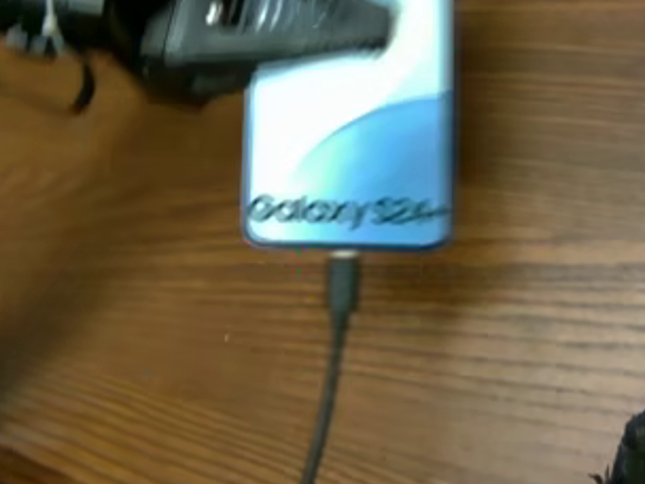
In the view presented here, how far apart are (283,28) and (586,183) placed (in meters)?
0.160

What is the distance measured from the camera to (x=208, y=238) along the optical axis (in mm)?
400

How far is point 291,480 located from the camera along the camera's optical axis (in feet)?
1.119

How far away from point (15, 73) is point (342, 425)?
38.5 centimetres

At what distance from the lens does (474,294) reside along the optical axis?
32.4 centimetres

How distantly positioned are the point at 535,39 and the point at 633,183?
0.289 ft

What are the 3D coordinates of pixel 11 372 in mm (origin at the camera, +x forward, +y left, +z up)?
(444, 205, -86)

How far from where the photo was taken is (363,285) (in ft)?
1.152

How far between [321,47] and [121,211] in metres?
0.238

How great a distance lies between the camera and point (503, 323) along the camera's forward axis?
31.5 centimetres

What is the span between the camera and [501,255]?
1.060 feet

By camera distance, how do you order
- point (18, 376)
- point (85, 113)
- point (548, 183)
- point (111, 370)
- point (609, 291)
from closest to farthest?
1. point (609, 291)
2. point (548, 183)
3. point (111, 370)
4. point (18, 376)
5. point (85, 113)

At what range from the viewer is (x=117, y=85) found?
18.41 inches

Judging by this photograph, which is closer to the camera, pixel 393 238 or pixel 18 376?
pixel 393 238

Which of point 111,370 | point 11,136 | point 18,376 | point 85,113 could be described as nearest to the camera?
point 111,370

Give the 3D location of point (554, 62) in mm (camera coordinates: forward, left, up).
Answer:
(335, -111, 86)

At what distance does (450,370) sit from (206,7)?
19.1 cm

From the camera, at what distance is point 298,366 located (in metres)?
0.354

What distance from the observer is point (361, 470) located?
327mm

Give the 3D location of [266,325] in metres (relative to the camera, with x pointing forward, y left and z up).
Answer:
(0.368, 0.031, -0.044)

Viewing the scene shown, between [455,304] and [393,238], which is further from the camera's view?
[455,304]

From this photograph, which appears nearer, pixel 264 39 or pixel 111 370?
pixel 264 39

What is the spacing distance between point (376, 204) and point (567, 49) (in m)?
0.153
